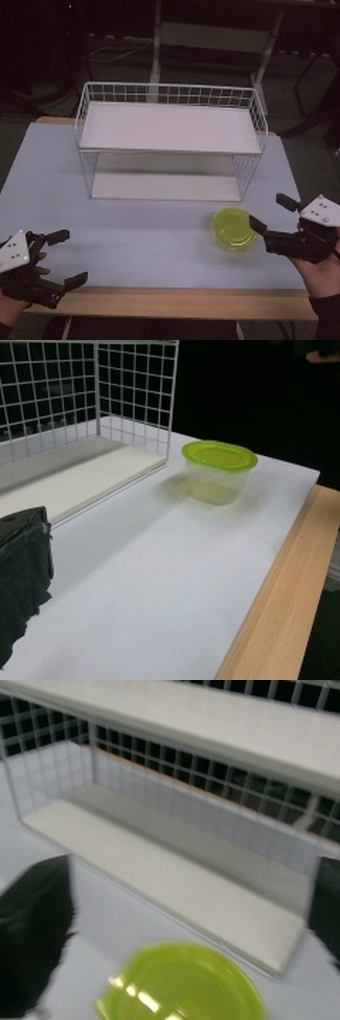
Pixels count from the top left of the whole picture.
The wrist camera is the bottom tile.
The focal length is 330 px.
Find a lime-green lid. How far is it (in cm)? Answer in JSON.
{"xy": [182, 998], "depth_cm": 23.4}
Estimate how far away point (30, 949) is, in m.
0.07
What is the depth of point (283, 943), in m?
0.32
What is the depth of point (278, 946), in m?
0.32
